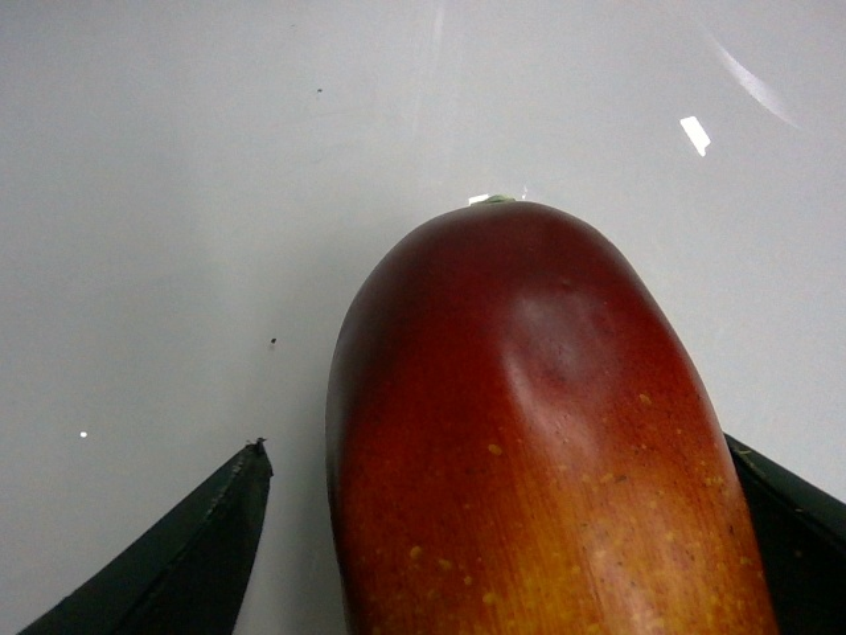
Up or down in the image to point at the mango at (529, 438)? up
